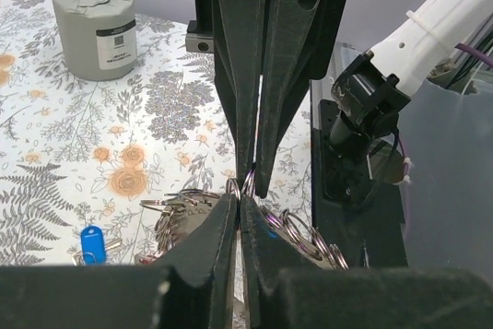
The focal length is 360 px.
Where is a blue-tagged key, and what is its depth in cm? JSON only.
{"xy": [92, 236], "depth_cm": 38.9}
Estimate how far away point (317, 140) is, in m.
0.55
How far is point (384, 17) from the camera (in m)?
0.69
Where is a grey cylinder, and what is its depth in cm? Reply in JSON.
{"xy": [94, 5], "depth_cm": 47.4}
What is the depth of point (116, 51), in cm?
51.5
